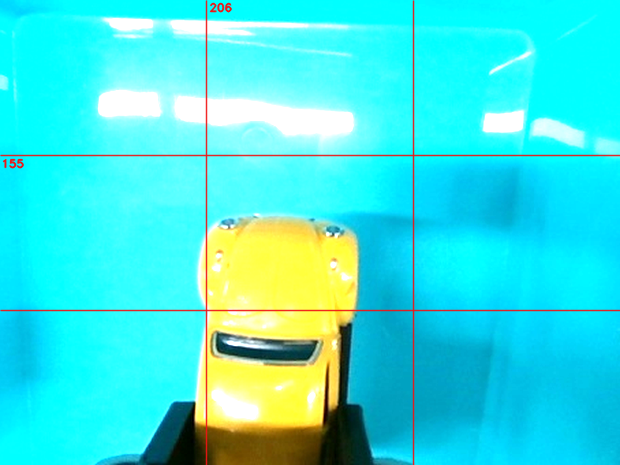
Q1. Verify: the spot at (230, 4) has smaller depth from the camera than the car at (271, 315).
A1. no

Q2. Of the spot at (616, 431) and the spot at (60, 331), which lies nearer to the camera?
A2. the spot at (616, 431)

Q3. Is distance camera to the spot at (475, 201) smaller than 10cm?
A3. no

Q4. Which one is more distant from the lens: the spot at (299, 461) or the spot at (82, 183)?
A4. the spot at (82, 183)

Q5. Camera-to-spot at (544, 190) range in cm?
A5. ~19.5cm

